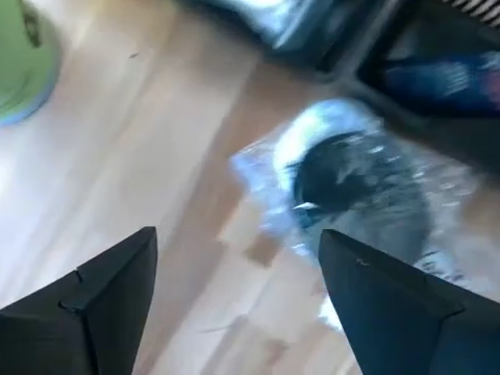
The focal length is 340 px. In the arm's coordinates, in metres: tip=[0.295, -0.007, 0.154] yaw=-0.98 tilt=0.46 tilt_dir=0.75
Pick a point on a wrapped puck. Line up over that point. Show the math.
Wrapped puck: pixel (356, 193)
Where the gripper would land: (236, 236)
Gap right in the picture ≈ 0.078 m
Gap up in the picture ≈ 0.028 m
Picture right, in the arm's axes = (cos(yaw), sin(yaw)) = (cos(-0.98), sin(-0.98)) = (0.557, -0.830)
Picture up, in the arm's axes = (-sin(yaw), cos(yaw)) = (0.830, 0.557)
Move = gap right × picture right + gap up × picture up = 0.078 × (0.557, -0.830) + 0.028 × (0.830, 0.557) = (0.067, -0.049) m
Goal = tip + move = (0.295, -0.007) + (0.067, -0.049) = (0.362, -0.056) m
Length of the move = √(0.067² + (-0.049)²) = 0.083 m
Lined up to begin with (within 0.02 m)? 0.083 ≥ 0.02, so no
